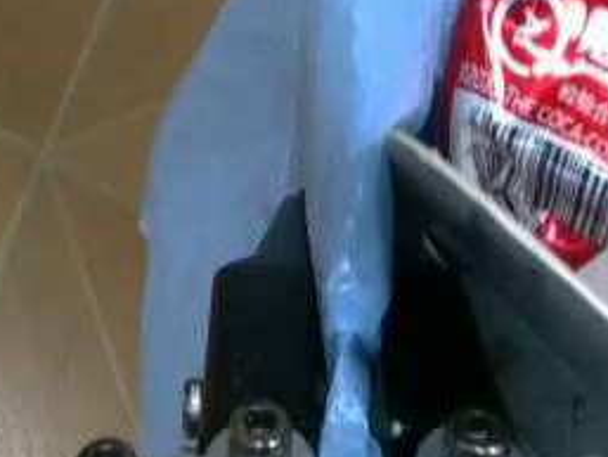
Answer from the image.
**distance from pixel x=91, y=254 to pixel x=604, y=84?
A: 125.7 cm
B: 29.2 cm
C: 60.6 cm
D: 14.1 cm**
B

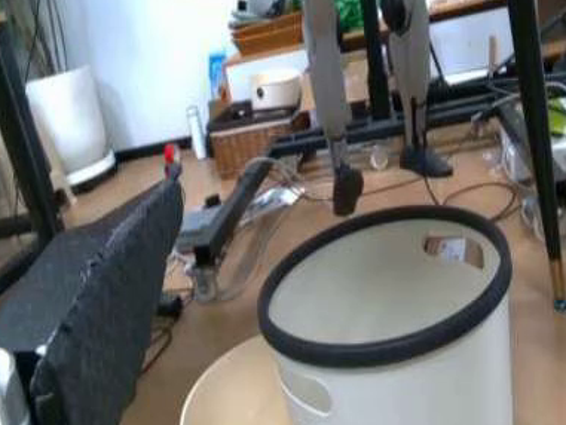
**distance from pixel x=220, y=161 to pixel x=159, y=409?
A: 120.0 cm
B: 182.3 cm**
A

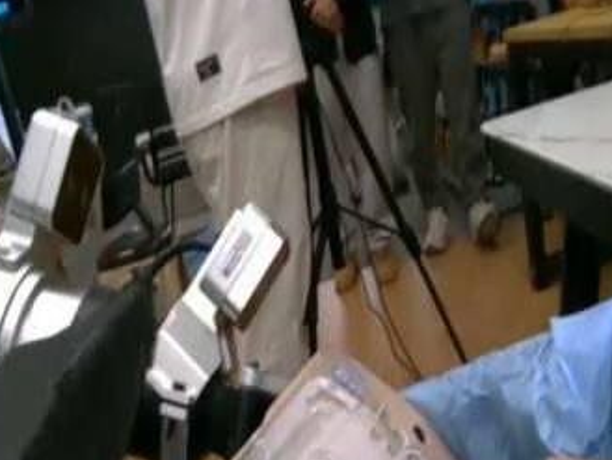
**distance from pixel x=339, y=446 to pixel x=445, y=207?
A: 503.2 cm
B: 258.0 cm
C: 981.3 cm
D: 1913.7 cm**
B

